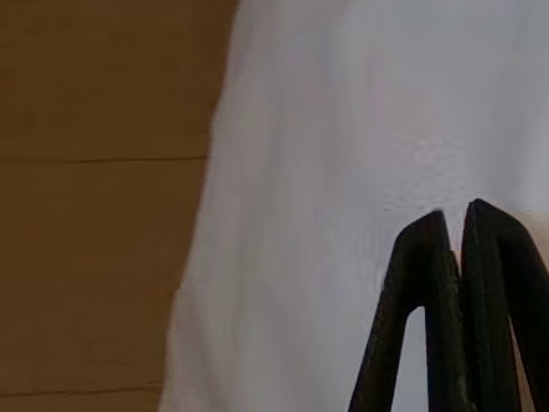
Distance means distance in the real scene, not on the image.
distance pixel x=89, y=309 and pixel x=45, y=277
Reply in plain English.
Approximately 4.4 cm.
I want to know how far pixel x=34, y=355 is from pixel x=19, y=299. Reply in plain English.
Close to 4.6 cm.
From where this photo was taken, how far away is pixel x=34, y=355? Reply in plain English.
Its depth is about 63.0 cm.
